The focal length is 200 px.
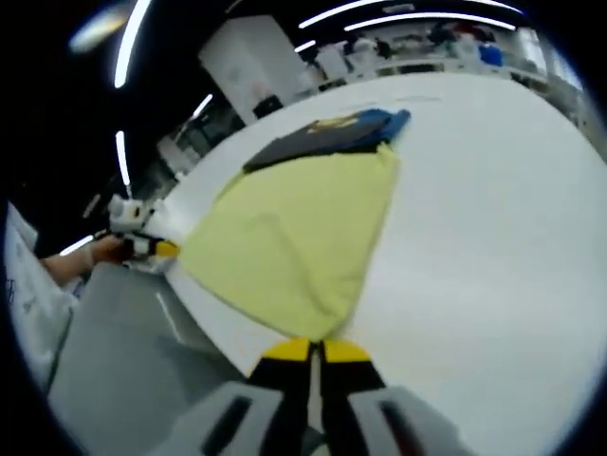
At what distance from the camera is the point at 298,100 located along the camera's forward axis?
2.40m

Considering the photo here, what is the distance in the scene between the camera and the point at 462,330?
8.4cm

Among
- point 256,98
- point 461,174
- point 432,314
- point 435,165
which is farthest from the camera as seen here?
point 256,98

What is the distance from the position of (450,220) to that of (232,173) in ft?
1.76

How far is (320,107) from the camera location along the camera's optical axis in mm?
619

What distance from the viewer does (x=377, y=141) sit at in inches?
9.01

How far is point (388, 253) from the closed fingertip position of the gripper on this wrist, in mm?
69

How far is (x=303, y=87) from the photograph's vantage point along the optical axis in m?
2.08

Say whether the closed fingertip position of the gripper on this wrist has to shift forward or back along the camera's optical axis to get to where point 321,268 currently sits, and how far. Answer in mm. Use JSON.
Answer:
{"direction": "forward", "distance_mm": 32}

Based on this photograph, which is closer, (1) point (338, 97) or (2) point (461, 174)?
(2) point (461, 174)

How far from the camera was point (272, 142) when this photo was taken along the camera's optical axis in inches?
19.24

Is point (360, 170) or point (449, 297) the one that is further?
point (360, 170)

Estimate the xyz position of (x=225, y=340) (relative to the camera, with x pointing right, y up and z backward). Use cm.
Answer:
(-8.0, -8.6, -15.6)

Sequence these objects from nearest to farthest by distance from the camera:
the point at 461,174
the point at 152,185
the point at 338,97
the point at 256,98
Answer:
the point at 461,174 < the point at 338,97 < the point at 256,98 < the point at 152,185

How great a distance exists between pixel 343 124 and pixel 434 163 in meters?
0.24

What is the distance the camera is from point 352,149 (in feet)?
0.84

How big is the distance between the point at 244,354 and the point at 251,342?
0.01m

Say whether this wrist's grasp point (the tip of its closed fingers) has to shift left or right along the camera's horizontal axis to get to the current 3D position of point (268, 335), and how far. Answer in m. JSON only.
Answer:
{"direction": "left", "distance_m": 0.045}

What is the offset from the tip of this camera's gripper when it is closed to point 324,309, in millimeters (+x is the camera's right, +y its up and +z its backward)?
(-3, 12, -7)

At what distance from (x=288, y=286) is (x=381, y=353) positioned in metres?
0.09

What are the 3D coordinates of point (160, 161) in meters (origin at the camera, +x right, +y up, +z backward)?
(-4.221, 2.383, -3.955)

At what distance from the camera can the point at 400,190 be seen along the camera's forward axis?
0.17 meters

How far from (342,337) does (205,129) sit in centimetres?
590.1

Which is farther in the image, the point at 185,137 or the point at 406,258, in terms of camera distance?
the point at 185,137

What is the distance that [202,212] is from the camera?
420 mm

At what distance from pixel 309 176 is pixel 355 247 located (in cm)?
15.2

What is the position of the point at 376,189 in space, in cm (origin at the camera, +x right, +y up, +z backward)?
(6.4, 5.8, -18.8)
